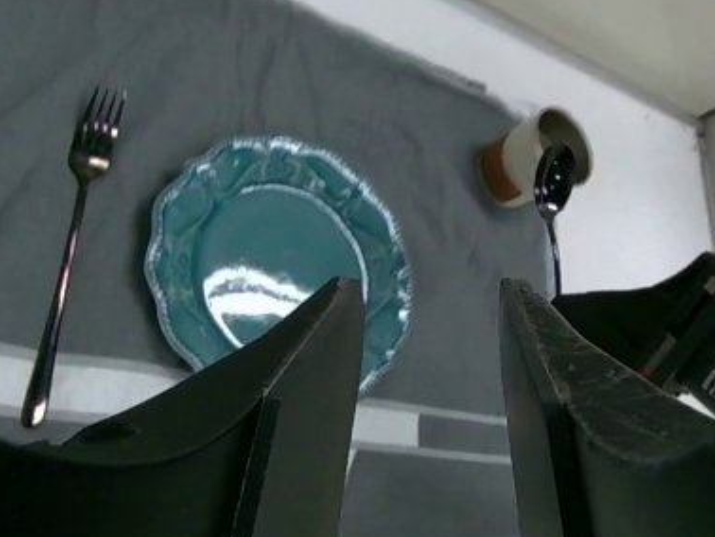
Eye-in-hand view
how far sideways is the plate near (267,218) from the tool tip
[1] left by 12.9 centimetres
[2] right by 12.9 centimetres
1
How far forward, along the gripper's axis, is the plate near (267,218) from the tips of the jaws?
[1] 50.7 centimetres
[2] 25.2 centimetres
2
